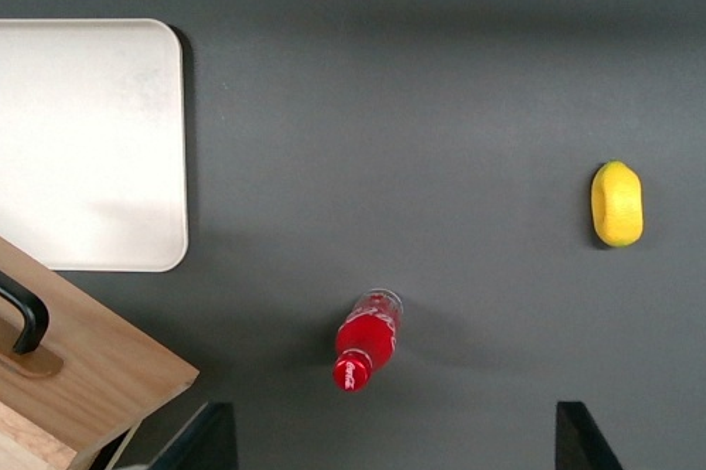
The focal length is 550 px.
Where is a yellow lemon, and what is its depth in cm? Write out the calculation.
Position in the image: (617, 203)
Edge pixels: (617, 160), (617, 247)
Apparent span = 247 - 160 = 87 px
Physical span ≈ 8.6 cm
Depth = focal length · physical span / apparent span = 550 · 8.6 / 87 = 54.4 cm
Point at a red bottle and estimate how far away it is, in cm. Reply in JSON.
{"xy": [365, 341], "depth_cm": 45.4}
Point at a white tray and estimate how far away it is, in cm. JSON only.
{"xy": [71, 140], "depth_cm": 59.1}
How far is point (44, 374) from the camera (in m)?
0.334
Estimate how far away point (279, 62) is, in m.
0.576
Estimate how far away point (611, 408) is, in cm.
60.2
